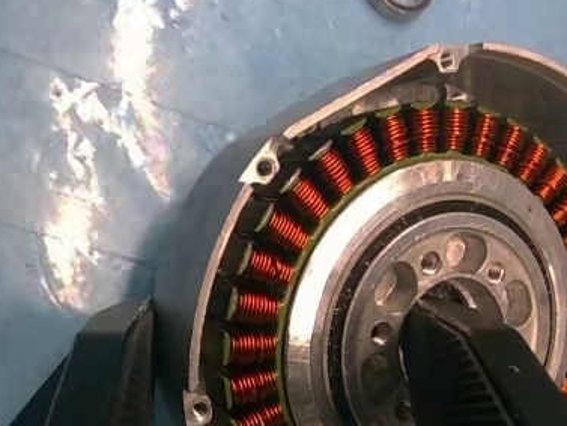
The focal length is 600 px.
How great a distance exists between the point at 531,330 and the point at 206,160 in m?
0.071

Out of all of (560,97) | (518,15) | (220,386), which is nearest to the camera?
(220,386)

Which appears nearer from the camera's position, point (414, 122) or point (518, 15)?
point (414, 122)

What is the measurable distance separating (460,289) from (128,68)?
79 mm

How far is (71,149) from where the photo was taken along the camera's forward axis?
0.372ft

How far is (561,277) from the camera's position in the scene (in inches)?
4.65

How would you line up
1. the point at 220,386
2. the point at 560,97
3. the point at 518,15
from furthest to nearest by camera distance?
the point at 518,15, the point at 560,97, the point at 220,386

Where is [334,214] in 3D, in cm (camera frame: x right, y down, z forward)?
(0.8, 0.0, 9.8)

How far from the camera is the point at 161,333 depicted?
101 mm

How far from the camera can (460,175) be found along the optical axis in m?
0.106

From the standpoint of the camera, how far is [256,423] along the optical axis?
0.094 meters

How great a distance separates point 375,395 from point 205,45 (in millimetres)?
82

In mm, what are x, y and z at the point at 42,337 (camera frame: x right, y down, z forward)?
(-44, 23, 103)

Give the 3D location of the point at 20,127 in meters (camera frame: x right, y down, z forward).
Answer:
(-0.051, -0.017, 0.110)

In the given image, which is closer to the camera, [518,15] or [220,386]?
[220,386]

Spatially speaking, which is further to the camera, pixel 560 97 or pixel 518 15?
pixel 518 15

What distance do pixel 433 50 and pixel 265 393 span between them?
0.066m

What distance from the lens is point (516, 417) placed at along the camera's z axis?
6.8 centimetres

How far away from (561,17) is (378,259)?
136mm

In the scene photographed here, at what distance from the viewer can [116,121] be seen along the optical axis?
11.9 cm

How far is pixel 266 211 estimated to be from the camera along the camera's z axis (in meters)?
0.095

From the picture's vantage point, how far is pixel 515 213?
111 millimetres

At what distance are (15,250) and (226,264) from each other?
0.041m
